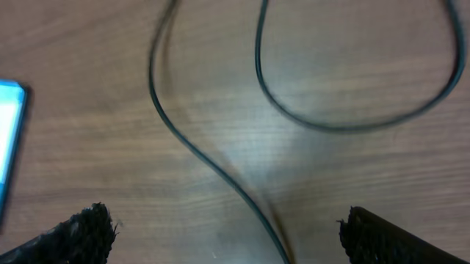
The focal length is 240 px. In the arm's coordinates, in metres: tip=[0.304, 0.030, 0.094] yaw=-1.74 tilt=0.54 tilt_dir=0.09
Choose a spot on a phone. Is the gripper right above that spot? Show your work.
Phone: pixel (13, 94)
Spot straight below the gripper: (253, 183)
Offset right in the picture: about -0.253 m
Offset up in the picture: about 0.087 m
Picture right, in the arm's axes = (cos(yaw), sin(yaw)) = (cos(-1.74), sin(-1.74)) = (-0.168, -0.986)
Picture up, in the arm's axes = (-sin(yaw), cos(yaw)) = (0.986, -0.168)
Move = offset right * picture right + offset up * picture up = -0.253 * (-0.168, -0.986) + 0.087 * (0.986, -0.168) = (0.128, 0.235) m
New position = tip + move = (0.304, 0.030) + (0.128, 0.235) = (0.432, 0.265) m
Length of the move = sqrt(0.128^2 + 0.235^2) = 0.268 m
Lined up (within 0.02 m)? 0.268 >= 0.02, so no
